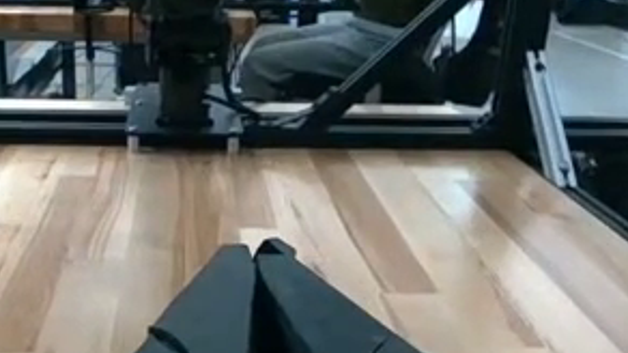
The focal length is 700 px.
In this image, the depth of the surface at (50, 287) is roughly 18.3 inches.
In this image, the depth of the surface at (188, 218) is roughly 23.3 inches.
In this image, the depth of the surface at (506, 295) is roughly 20.3 inches.
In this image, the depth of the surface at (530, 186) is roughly 28.5 inches.
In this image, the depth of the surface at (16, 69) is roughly 72.0 inches.
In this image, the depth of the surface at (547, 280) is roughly 21.4 inches.
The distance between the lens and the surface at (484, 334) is 18.4 inches.
